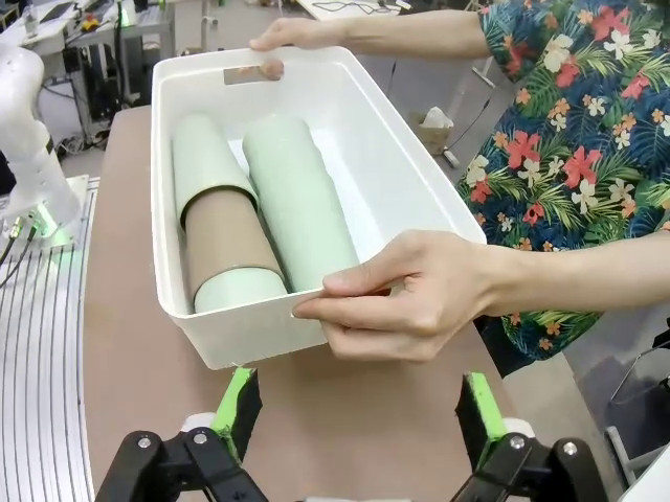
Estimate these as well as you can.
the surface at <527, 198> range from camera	21.8 in
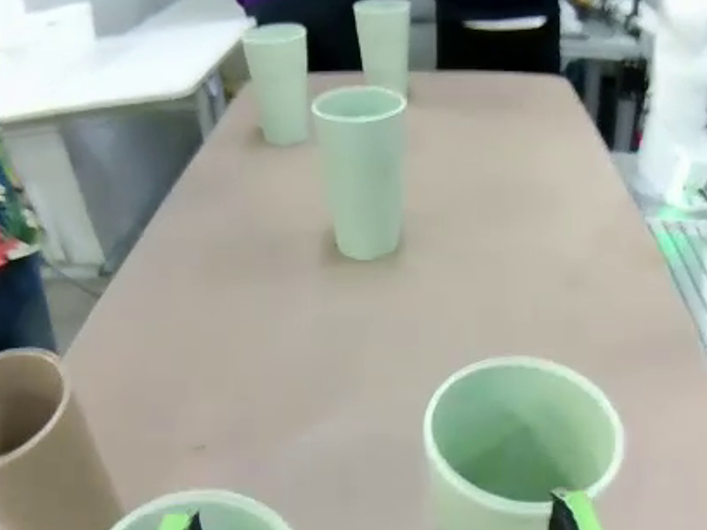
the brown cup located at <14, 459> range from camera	10.1 in
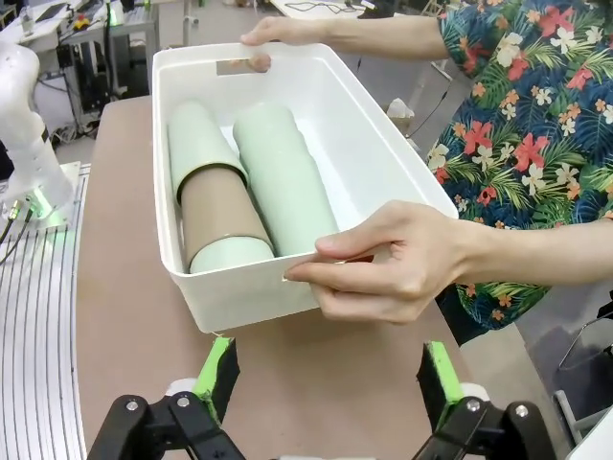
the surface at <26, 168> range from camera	23.7 in
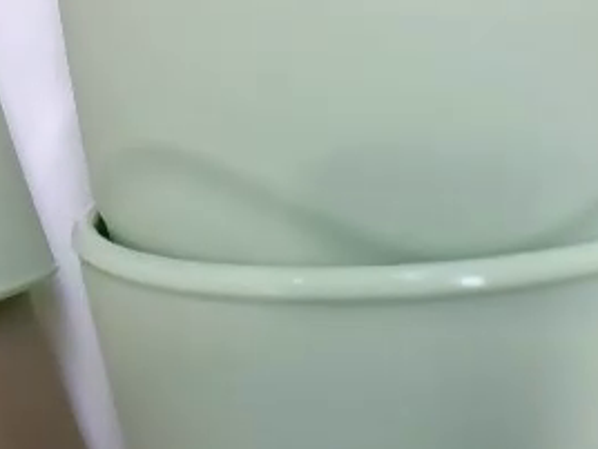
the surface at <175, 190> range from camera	2.8 in
